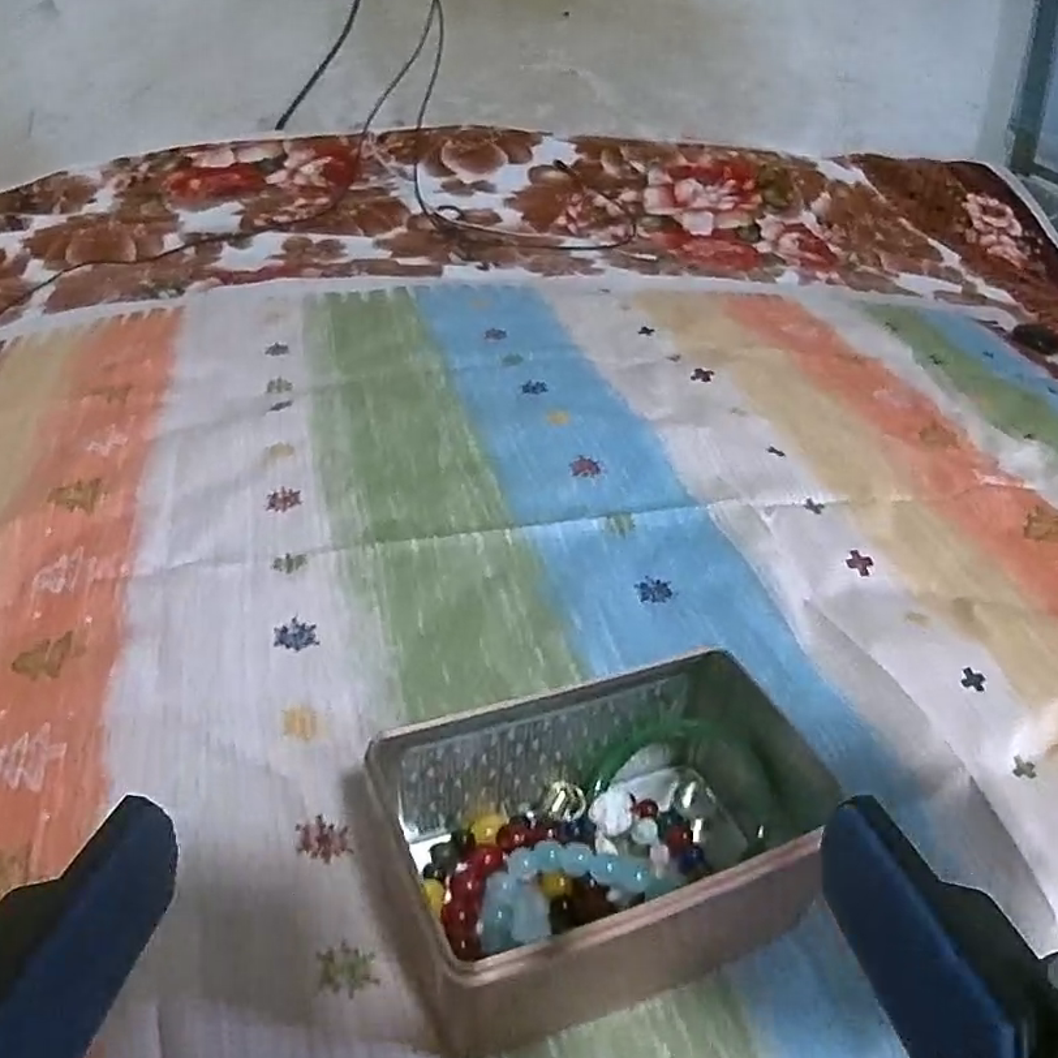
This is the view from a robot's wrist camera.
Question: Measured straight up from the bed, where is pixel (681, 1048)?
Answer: 0.0 inches

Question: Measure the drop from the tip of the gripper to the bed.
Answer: 6.2 inches

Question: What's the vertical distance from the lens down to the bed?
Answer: 10.5 inches

